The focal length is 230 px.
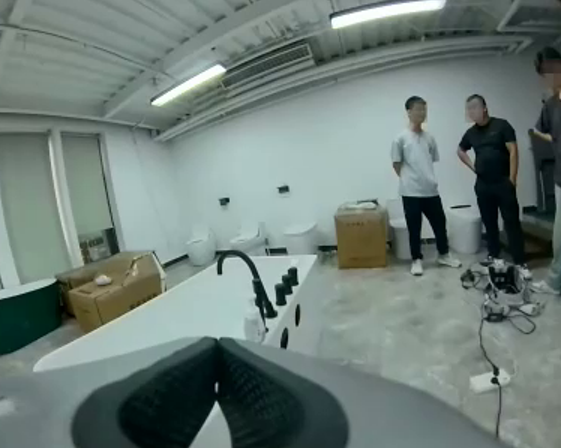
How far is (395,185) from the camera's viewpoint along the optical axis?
3.271m

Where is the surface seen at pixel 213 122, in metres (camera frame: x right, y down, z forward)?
(-1.162, -1.905, 3.848)

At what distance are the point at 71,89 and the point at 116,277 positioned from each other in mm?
2565

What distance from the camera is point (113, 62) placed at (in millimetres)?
1817

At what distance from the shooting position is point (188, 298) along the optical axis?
3.640 feet

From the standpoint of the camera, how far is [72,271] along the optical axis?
188.2 centimetres

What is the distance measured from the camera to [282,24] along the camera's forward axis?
2.185 metres

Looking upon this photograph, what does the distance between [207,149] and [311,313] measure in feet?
12.099

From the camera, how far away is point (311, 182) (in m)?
3.619

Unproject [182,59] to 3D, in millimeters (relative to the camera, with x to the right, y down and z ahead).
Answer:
(-985, -1859, 2021)

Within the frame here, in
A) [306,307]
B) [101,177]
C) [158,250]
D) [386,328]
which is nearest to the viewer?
[306,307]

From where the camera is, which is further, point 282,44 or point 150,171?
point 150,171

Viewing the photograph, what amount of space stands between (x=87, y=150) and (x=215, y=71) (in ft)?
7.863

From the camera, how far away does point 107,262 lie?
6.136 ft

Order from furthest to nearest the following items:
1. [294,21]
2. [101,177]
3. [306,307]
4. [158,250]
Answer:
[158,250] > [101,177] > [294,21] > [306,307]

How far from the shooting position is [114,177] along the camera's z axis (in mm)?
2981

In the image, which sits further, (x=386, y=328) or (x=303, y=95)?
(x=303, y=95)

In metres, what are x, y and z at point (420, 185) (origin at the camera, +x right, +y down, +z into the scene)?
(1.345, -0.362, 2.094)

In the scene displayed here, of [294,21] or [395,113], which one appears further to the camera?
[395,113]

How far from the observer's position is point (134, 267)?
1826mm

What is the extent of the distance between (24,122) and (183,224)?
11.010 feet

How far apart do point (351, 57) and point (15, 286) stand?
512.4 centimetres

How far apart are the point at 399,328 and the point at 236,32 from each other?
2.932 metres
